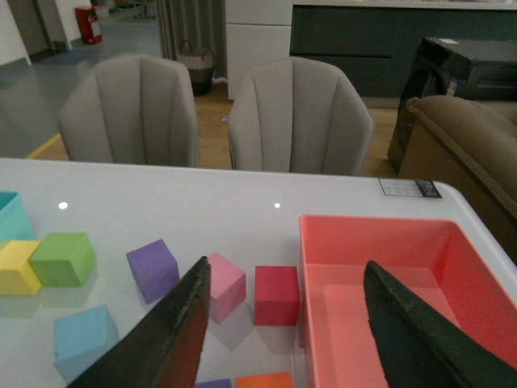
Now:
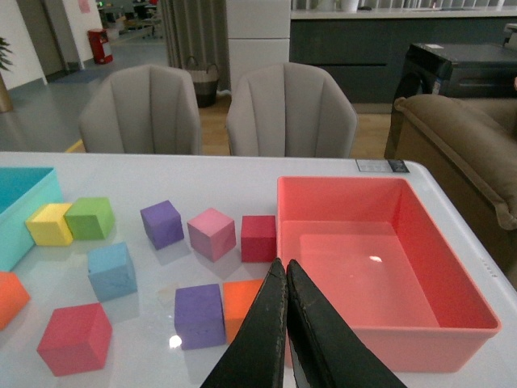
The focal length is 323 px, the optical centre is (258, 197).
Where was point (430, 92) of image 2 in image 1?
[445, 92]
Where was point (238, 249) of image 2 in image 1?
[249, 305]
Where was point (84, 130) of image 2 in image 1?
[63, 129]
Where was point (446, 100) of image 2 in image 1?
[464, 104]
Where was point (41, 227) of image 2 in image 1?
[0, 275]
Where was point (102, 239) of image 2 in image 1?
[78, 286]
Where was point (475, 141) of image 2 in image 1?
[503, 155]
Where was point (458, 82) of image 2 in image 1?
[476, 83]
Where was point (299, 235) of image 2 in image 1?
[324, 285]
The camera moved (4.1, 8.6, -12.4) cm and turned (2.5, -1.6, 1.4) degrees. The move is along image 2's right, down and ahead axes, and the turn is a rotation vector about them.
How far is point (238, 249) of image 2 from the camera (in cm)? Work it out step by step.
Same point in image 1: (249, 305)
Lens distortion: small
Corrected for the turn = (249, 305) rotated by (-2.5, 1.6, -1.4) degrees = (261, 321)
Shift in y = 321 - 249 = 72 px
Pixels from centre = 321 - 197 = 124 px
Depth = (focal length * move down - pixels from centre * move ahead) / shift = (323 * 8.6 - 124 * (-12.4)) / 72 = (2777.8 - (-1537.6)) / 72 = 4315.4 / 72 = 59.9 cm
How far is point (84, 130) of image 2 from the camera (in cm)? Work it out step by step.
Same point in image 1: (63, 129)
Lens distortion: small
Corrected for the turn = (63, 129) rotated by (-2.5, 1.6, -1.4) degrees = (75, 149)
Shift in y = 149 - 130 = 19 px
Pixels from centre = 149 - 197 = -48 px
Depth = (focal length * move down - pixels from centre * move ahead) / shift = (323 * 8.6 - (-48) * (-12.4)) / 19 = (2777.8 - 595.2) / 19 = 2182.6 / 19 = 114.9 cm
